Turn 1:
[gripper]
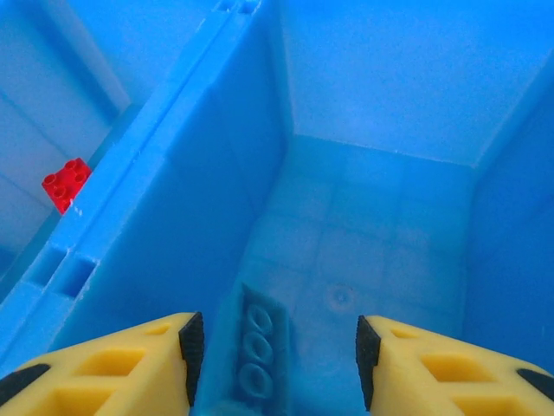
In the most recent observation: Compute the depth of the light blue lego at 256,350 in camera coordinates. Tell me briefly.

Somewhere near 16.9 centimetres.

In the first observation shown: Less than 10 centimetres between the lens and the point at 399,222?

No.

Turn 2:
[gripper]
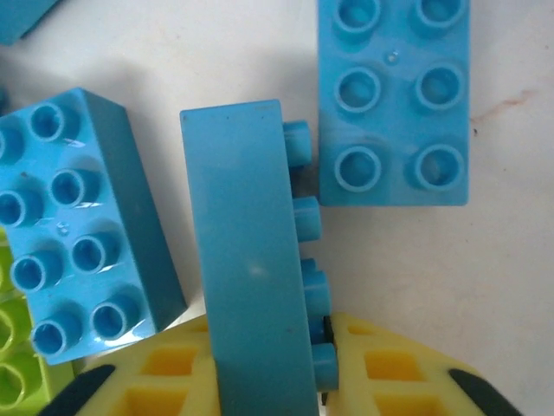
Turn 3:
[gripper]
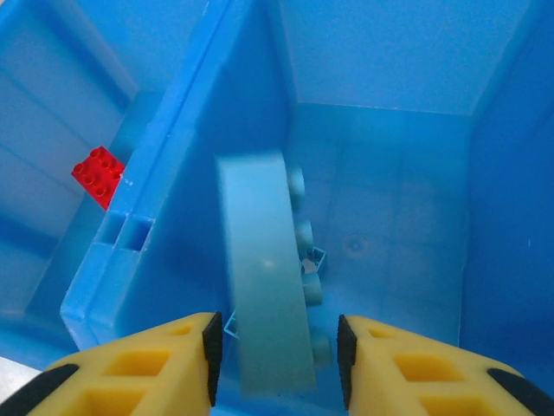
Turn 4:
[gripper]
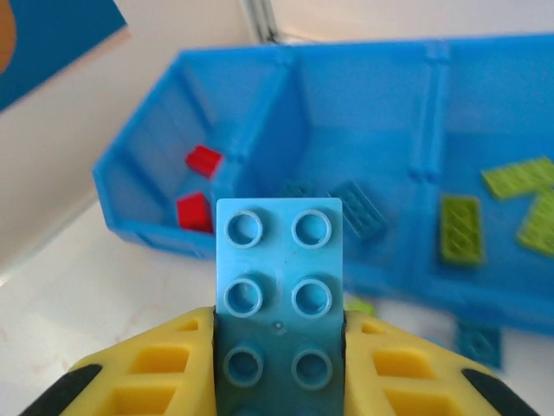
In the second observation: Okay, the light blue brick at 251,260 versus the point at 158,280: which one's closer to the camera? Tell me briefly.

The light blue brick at 251,260, by the look of it.

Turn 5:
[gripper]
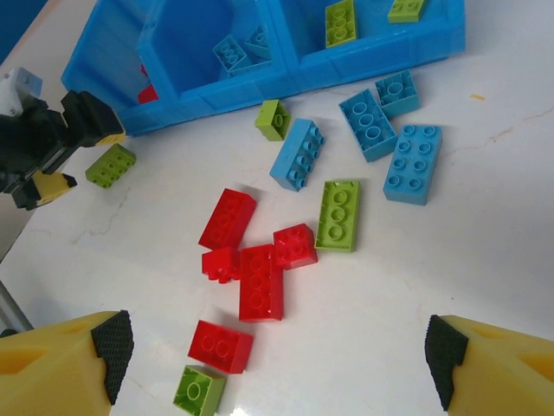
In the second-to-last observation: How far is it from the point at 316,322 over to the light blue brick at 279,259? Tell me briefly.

Close to 1.7 centimetres.

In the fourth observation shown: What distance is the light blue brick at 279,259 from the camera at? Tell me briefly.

Roughly 8.3 centimetres from the viewpoint.

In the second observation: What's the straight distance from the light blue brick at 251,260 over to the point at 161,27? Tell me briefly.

Roughly 7.5 centimetres in a straight line.

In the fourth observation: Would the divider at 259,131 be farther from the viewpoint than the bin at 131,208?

No.

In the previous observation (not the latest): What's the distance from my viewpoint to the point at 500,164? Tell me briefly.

The point at 500,164 sits about 35.4 centimetres away.

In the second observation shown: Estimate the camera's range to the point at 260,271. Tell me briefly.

About 6.4 centimetres from the camera.

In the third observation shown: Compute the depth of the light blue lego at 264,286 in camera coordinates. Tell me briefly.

Roughly 8.1 centimetres from the viewpoint.

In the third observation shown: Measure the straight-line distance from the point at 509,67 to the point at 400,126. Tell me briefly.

Around 7.1 centimetres, point to point.

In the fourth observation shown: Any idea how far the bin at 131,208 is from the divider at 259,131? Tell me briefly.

Looks like 17.4 centimetres.

